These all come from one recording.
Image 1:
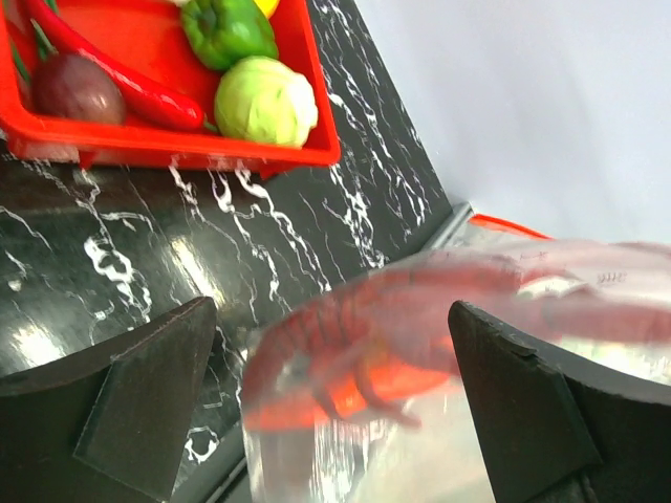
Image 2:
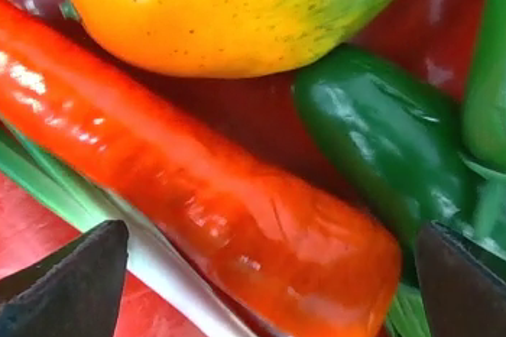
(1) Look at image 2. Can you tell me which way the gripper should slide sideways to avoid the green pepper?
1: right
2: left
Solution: 2
